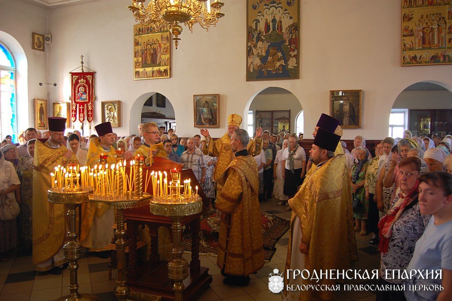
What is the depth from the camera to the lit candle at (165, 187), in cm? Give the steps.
Edge pixels: (165, 177), (165, 196)
Actual size across the view ≈ 14.9 cm
Size in the image = 196 - 177 = 19 px
Focal length ≈ 320 px
Distance = focal length * actual size / size in the image = 320 * 14.9 / 19 = 250.9 cm
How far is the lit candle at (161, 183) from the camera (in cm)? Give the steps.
Edge pixels: (160, 171), (161, 196)
Actual size across the view ≈ 20.2 cm
Size in the image = sqrt((161 - 160)^2 + (196 - 171)^2) = 25 px
Distance = focal length * actual size / size in the image = 320 * 20.2 / 25 = 258.6 cm
